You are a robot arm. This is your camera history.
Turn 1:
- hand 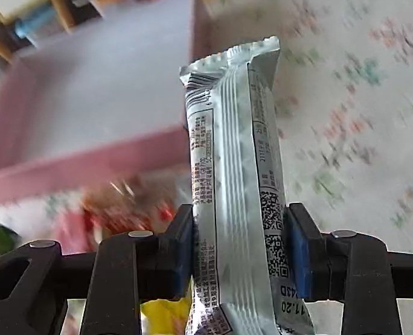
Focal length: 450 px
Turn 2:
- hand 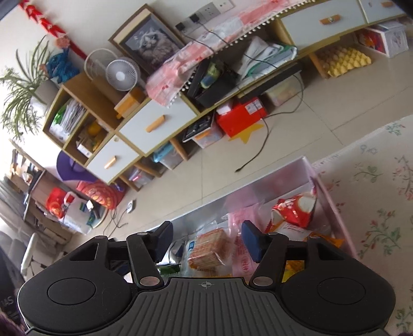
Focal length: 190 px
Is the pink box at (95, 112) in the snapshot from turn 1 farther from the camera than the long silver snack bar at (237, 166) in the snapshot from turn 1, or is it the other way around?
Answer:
the pink box
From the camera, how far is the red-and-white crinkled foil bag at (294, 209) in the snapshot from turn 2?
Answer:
153mm
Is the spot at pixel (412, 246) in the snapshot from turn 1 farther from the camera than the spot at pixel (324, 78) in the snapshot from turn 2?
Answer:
no
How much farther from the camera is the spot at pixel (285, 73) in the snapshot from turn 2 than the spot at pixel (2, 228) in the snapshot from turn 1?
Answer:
312mm
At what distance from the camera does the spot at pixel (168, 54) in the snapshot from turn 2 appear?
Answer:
825mm
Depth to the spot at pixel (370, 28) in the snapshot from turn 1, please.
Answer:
354mm
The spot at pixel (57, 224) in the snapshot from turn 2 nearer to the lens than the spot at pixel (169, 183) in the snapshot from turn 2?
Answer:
no
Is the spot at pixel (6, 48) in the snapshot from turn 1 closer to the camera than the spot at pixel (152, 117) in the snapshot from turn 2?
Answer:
no
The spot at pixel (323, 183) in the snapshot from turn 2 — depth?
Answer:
185mm
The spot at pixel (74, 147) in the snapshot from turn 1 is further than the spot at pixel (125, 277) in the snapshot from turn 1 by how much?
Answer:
344mm
